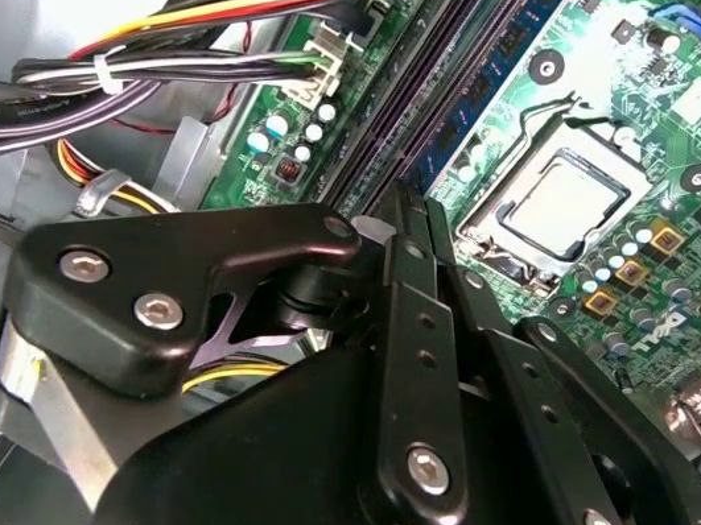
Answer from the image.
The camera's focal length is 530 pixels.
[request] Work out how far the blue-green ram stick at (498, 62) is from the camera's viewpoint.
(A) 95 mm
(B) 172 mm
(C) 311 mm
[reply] (B) 172 mm
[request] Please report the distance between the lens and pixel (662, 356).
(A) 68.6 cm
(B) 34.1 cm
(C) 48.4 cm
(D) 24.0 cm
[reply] (D) 24.0 cm
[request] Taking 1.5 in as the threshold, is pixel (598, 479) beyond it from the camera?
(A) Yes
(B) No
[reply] (A) Yes
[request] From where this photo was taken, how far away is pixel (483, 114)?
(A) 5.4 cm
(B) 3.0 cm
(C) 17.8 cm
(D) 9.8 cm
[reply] (C) 17.8 cm
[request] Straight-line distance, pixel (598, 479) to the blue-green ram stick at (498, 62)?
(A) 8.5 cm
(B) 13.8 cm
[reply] (B) 13.8 cm
